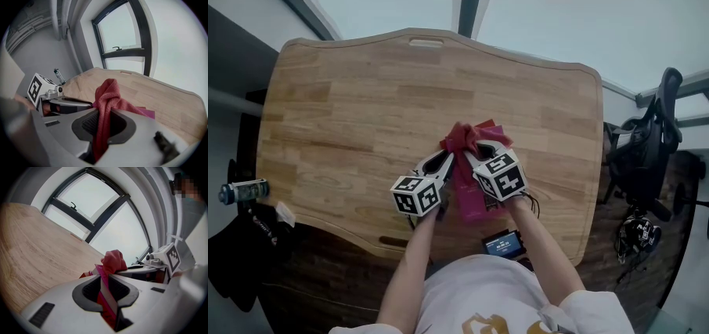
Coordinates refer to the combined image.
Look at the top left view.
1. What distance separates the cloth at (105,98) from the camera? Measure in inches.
3.7
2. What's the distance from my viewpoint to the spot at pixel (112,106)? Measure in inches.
3.6
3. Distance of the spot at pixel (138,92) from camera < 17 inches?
yes
